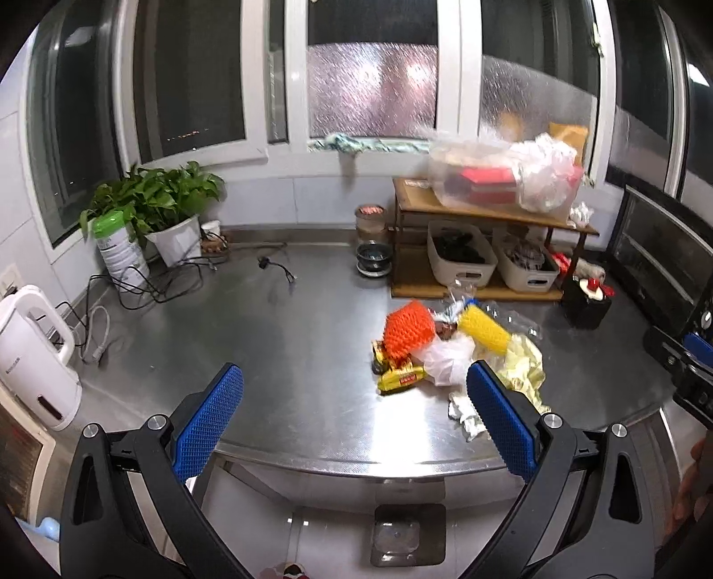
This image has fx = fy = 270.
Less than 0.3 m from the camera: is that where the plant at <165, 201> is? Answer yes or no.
no

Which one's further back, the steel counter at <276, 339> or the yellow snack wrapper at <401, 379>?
steel counter

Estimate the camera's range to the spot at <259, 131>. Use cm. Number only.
58.0

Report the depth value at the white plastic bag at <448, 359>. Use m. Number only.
0.350

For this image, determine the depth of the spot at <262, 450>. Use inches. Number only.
11.9

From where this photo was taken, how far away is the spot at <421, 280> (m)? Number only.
0.594

